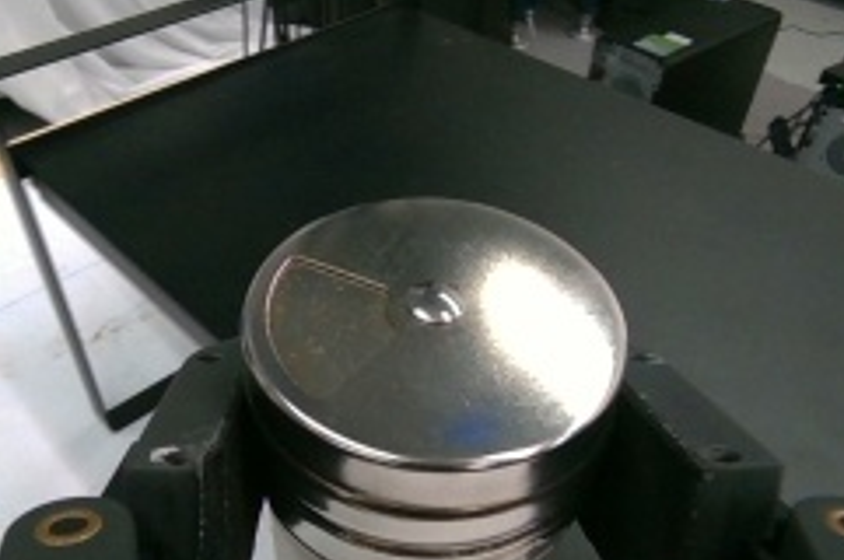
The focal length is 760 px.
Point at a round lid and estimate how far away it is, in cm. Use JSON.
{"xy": [436, 323], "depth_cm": 7.5}
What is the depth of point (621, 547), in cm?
8.5
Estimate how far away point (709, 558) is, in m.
0.07
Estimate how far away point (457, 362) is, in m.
0.07
